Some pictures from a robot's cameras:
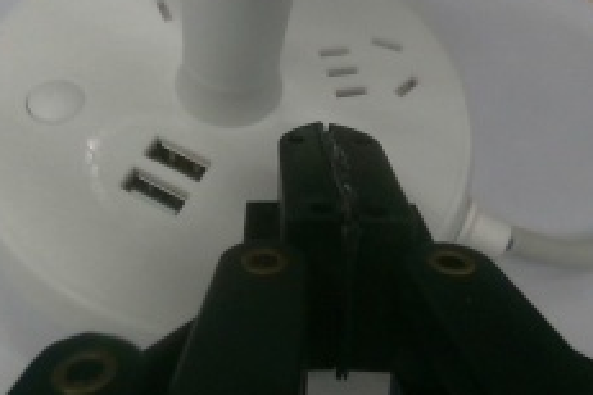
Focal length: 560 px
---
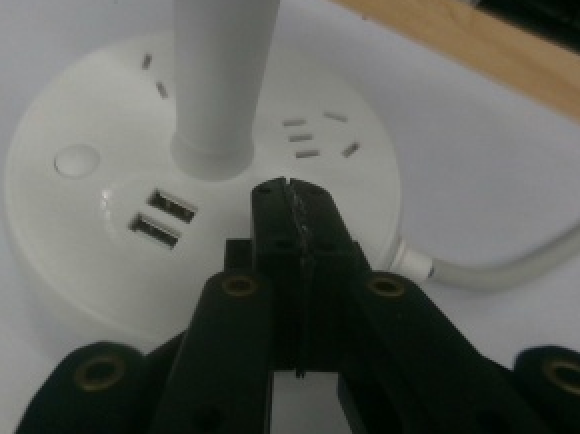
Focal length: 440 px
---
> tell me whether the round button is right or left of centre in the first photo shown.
Left.
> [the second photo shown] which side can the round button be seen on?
Left.
